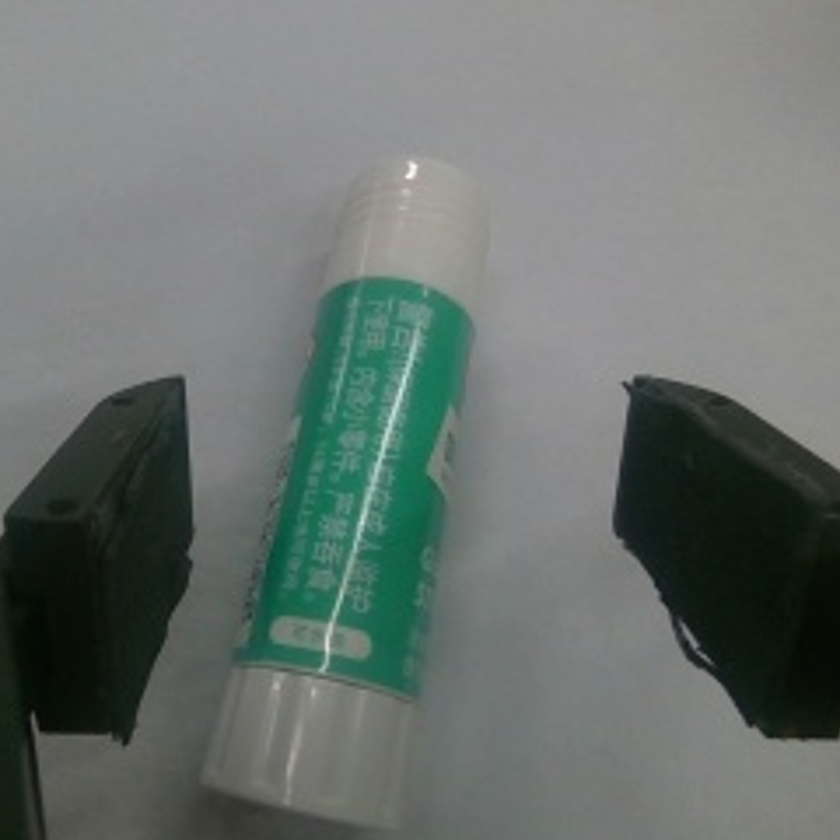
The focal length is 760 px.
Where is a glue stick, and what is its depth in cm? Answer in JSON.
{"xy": [309, 743], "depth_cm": 8.5}
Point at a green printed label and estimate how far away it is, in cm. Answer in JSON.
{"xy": [337, 617], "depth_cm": 9.0}
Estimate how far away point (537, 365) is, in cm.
13.7
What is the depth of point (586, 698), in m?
0.12
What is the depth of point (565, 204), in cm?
15.4
